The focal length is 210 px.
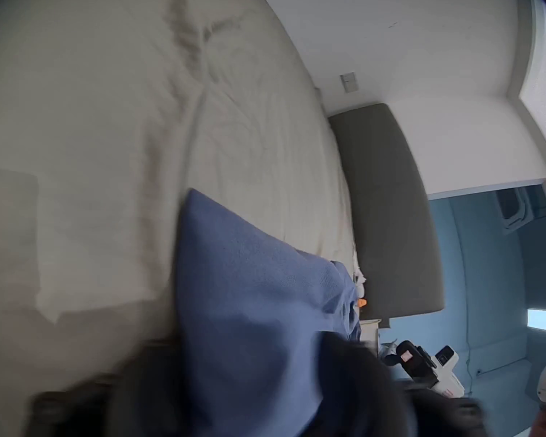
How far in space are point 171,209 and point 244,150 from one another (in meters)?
0.10

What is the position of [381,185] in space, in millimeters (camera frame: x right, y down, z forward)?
(659, -215, 1145)

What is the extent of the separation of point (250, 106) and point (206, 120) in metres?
0.09

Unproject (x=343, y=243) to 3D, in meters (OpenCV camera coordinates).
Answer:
(0.233, 0.080, 0.649)

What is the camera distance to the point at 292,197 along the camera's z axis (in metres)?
0.26

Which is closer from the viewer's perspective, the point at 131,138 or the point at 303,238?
the point at 131,138

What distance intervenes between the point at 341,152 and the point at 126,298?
1.49m

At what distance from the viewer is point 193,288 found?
0.09 metres

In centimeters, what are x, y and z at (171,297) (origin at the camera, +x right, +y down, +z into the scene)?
(-4.9, 3.7, 8.5)

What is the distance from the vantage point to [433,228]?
0.92m

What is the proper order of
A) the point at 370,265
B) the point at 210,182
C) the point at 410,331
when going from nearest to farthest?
the point at 210,182 < the point at 370,265 < the point at 410,331

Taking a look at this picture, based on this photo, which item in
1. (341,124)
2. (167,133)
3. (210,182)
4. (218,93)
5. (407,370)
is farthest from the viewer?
(341,124)

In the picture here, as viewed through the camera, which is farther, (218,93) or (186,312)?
(218,93)

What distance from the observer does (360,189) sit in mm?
1205

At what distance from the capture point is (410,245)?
95.8 cm

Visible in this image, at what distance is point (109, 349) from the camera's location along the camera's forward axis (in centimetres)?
4.9

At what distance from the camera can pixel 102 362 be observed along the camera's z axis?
4.4 centimetres

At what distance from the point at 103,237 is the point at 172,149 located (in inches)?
2.33

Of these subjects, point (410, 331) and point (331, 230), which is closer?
point (331, 230)

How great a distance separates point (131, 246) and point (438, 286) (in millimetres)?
1230

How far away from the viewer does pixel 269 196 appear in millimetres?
199

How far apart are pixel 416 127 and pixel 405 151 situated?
34.5 centimetres

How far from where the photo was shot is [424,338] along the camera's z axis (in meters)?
2.61
